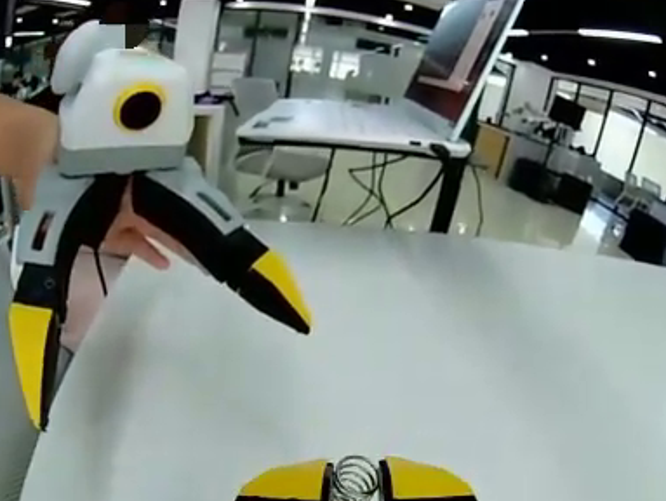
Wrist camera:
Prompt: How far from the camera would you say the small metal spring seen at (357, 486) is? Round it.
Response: The range from the camera to the small metal spring seen at (357, 486) is 10 cm.

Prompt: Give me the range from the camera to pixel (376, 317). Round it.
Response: The camera is separated from pixel (376, 317) by 34 cm.

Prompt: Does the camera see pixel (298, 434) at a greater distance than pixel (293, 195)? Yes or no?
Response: No.

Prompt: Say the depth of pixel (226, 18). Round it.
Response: The photo places pixel (226, 18) at a depth of 447 cm.

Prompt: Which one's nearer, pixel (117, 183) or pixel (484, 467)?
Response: Comparing how far pixel (117, 183) and pixel (484, 467) are from the camera, the nearer is pixel (117, 183).

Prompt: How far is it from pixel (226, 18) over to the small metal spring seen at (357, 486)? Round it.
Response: Measured point to point, pixel (226, 18) and the small metal spring seen at (357, 486) are 583 cm apart.

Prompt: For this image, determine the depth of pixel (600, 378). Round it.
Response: The camera is separated from pixel (600, 378) by 29 cm.

